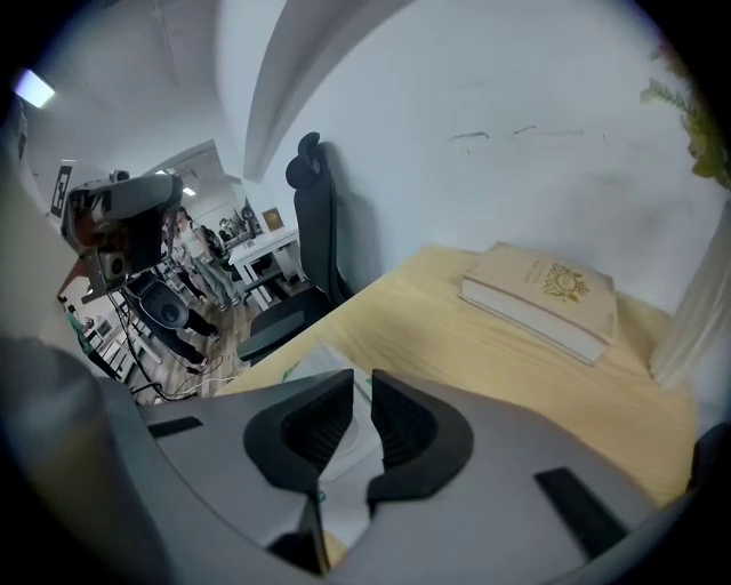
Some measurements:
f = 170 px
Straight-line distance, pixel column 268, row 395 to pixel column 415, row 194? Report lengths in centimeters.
49 cm

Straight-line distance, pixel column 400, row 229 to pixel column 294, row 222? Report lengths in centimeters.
124 cm

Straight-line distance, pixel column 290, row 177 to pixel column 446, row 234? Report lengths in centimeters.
74 cm

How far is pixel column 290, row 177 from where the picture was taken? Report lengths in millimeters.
706 mm

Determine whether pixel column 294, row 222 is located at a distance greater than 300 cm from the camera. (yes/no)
no

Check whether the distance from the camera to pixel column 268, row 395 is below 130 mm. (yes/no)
yes

